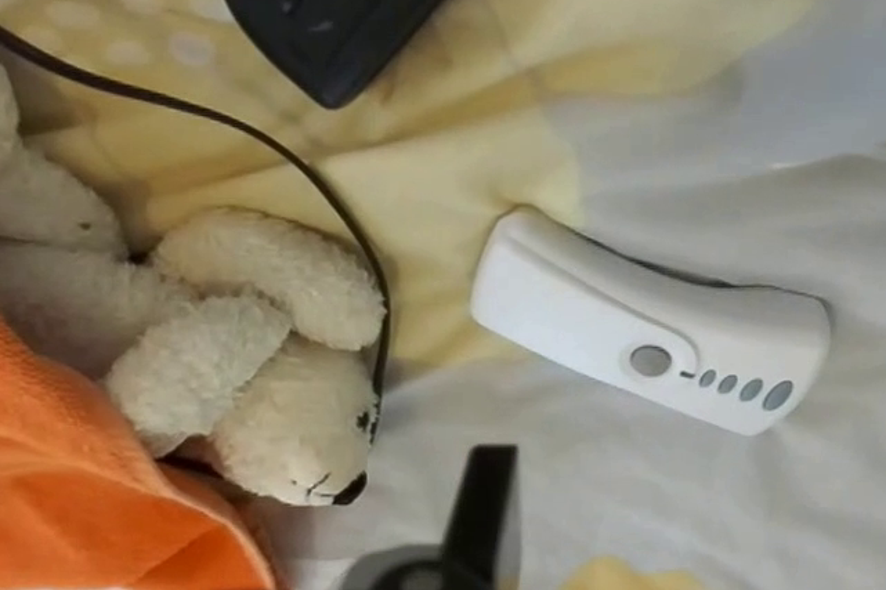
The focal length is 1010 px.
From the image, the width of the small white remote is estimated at 4.5 cm.
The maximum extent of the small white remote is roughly 13.0 cm.
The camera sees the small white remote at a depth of 36.2 cm.
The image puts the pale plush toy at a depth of 32.4 cm.
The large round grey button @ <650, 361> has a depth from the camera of 36.6 cm.
